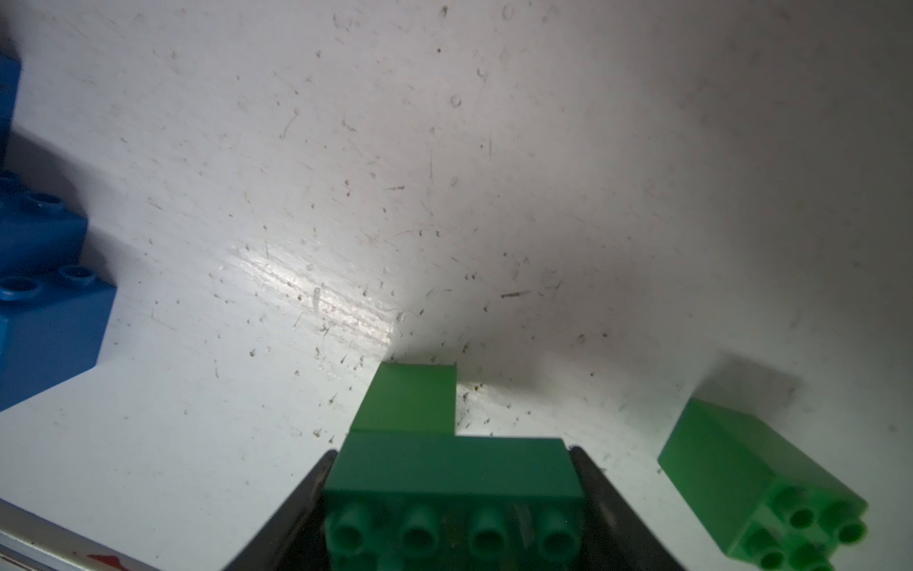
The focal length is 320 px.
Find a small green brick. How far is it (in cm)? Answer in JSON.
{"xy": [432, 502], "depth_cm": 7.0}
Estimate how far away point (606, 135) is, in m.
0.108
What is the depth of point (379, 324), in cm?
12.6
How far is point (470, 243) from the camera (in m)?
0.118
